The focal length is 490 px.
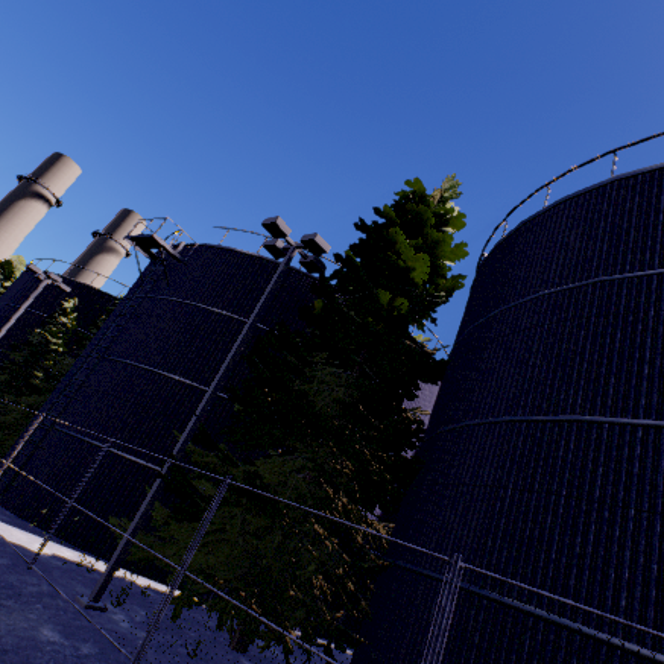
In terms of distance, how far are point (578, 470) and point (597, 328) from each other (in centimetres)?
279

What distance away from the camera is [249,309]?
20.9 m

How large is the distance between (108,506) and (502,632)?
1446 centimetres

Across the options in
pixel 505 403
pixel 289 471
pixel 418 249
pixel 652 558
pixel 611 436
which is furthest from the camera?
pixel 418 249

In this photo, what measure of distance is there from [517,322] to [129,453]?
14484 millimetres

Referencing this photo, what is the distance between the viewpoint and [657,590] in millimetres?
6354

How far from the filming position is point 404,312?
13.8m

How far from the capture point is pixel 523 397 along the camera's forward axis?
31.7 feet

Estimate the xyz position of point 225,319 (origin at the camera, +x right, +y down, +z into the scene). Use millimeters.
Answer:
(-4228, -595, 20750)

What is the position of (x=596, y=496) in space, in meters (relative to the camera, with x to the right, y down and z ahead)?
(4.21, 2.59, 7.50)

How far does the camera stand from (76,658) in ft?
28.0

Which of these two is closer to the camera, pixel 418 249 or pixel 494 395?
pixel 494 395

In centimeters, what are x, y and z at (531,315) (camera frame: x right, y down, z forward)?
(461, -39, 1071)

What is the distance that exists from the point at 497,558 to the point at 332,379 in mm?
6737

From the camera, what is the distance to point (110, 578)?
11798 millimetres

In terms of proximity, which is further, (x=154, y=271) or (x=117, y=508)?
(x=154, y=271)

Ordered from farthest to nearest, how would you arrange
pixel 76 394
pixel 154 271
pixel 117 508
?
pixel 154 271
pixel 76 394
pixel 117 508

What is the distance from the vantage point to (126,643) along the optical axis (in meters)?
10.1

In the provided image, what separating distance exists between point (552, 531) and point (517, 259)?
282 inches

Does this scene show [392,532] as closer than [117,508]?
Yes

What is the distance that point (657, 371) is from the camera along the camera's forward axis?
25.3ft

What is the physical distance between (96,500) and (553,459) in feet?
51.5

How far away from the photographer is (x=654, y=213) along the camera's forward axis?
30.6ft
